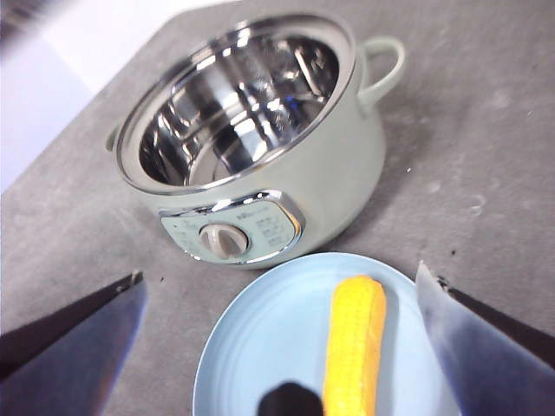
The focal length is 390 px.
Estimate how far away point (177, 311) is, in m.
0.40
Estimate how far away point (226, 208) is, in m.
0.30
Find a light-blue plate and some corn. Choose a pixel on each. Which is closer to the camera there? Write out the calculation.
Light-blue plate: pixel (266, 342), depth ~ 33.6 cm
Corn: pixel (357, 320), depth ~ 28.0 cm
Depths: 28.0 < 33.6
Closer to the camera: corn
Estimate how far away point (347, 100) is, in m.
0.30
